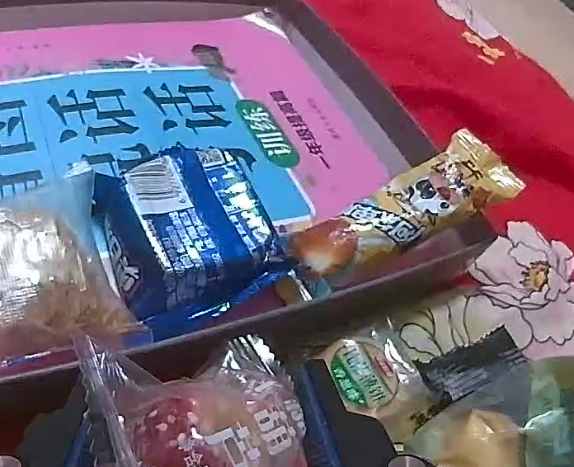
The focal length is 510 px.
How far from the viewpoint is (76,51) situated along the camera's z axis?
0.815ft

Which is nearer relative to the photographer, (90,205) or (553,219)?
(90,205)

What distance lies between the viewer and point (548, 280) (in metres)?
0.243

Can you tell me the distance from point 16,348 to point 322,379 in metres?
0.086

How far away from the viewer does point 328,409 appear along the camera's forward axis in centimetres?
9.9

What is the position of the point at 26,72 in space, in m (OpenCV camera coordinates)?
(-0.130, -0.084, 0.226)

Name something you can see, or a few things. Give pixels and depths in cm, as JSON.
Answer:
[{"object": "red sweet", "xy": [197, 459], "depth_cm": 8.6}]

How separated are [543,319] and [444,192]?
0.307 ft

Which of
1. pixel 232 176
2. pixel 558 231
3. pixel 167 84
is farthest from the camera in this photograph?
pixel 558 231

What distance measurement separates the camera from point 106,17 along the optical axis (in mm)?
272

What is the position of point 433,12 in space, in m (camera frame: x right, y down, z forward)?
(0.153, -0.218, 0.464)

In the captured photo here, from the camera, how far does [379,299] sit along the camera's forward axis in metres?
0.191

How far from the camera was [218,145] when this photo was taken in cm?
24.0

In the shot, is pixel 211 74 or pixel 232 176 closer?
pixel 232 176

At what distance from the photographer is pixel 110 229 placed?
0.563ft

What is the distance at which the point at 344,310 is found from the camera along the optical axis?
0.179 m

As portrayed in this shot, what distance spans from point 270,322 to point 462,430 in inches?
2.70

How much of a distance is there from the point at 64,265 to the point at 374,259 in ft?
0.371
